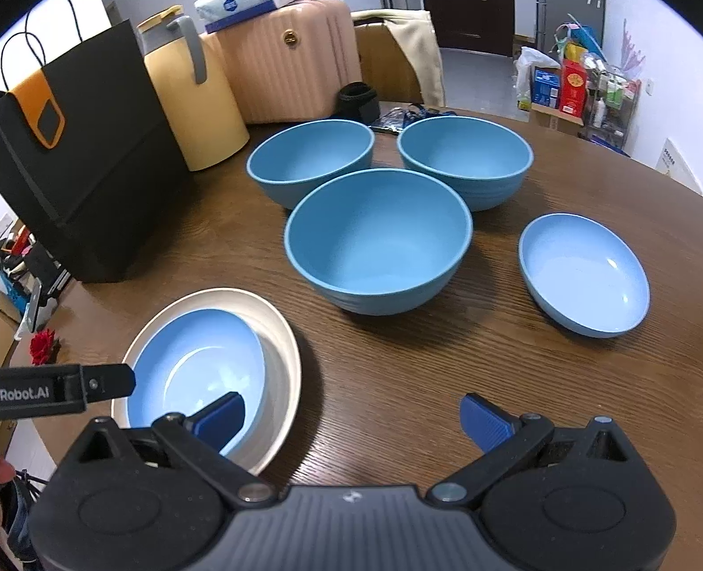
Depth to the yellow jug located at (x=197, y=99), please.
(a) 0.930 meters
(b) 0.425 meters
b
Which one's further back, the blue plate located at (x=197, y=357) or the cluttered shelf located at (x=584, y=85)?
(a) the cluttered shelf
(b) the blue plate
a
What's the depth to the spot at pixel (x=599, y=360)?
(a) 0.221 meters
(b) 0.065 meters
(c) 0.410 meters
(d) 0.120 meters
a
